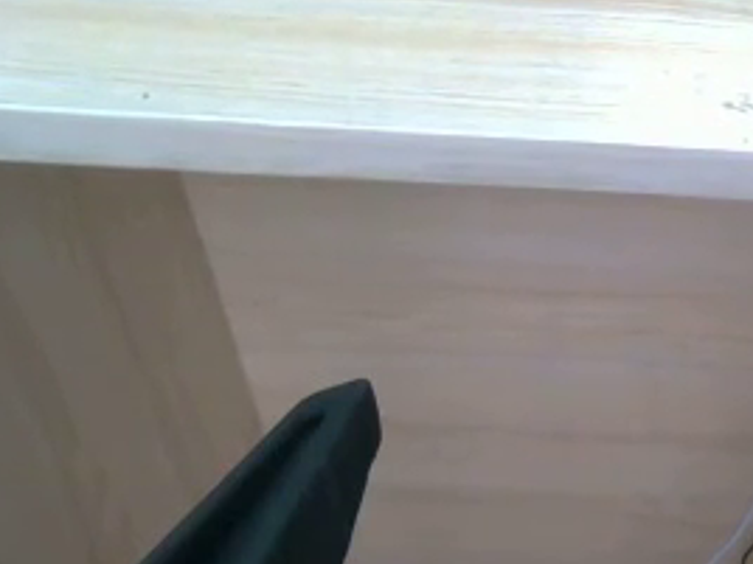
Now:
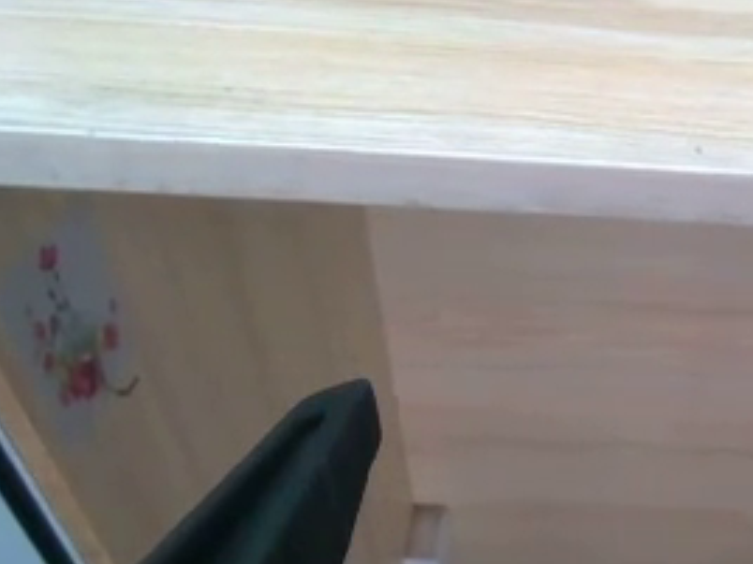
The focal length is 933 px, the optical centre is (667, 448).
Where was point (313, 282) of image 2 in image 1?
[98, 257]
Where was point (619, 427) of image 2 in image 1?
[471, 410]
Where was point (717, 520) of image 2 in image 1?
[584, 504]
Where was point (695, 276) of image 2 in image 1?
[523, 257]
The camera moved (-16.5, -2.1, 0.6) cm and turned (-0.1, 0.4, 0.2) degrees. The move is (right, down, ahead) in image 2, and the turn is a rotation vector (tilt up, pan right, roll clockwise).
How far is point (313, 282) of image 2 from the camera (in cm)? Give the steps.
Same point in image 1: (98, 257)
Lens distortion: small
Corrected for the turn = (98, 257) rotated by (0.1, -0.4, -0.2) degrees = (88, 256)
Parallax in x = 88 - 313 = -225 px
Pixels from centre = 88 - 667 = -579 px
Depth = (focal length * move right - pixels from centre * move ahead) / parallax = (933 * (-16.5) - (-579) * 0.6) / (-225) = (-15394.5 - (-347.4)) / (-225) = -15047.1 / (-225) = 66.9 cm
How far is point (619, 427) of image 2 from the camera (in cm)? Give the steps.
Same point in image 1: (471, 410)
Lens distortion: small
Corrected for the turn = (471, 410) rotated by (0.1, -0.4, -0.2) degrees = (464, 409)
Parallax in x = 464 - 619 = -155 px
Pixels from centre = 464 - 667 = -203 px
Depth = (focal length * move right - pixels from centre * move ahead) / parallax = (933 * (-16.5) - (-203) * 0.6) / (-155) = (-15394.5 - (-121.8)) / (-155) = -15272.7 / (-155) = 98.5 cm
